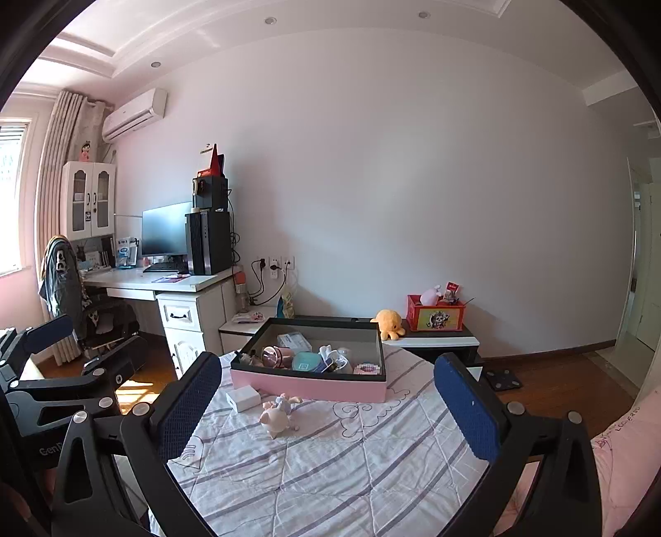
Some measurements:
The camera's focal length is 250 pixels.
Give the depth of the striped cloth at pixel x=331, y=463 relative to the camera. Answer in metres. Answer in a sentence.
The depth is 0.28 m.
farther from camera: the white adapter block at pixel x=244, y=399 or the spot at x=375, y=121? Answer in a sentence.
The spot at x=375, y=121 is further.
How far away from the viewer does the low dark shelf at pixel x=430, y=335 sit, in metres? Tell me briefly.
Maybe 1.35 m.
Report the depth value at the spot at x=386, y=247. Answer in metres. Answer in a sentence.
It's about 1.54 m away.
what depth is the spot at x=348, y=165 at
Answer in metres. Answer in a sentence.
The camera is 1.46 m from the spot at x=348, y=165.
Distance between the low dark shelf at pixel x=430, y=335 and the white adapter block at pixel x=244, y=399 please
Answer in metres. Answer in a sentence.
I get 1.22 m.
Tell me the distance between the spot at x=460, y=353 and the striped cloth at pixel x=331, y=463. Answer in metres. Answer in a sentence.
I'd say 1.24 m.
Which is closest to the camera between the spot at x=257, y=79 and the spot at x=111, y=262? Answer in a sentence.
That's the spot at x=257, y=79.
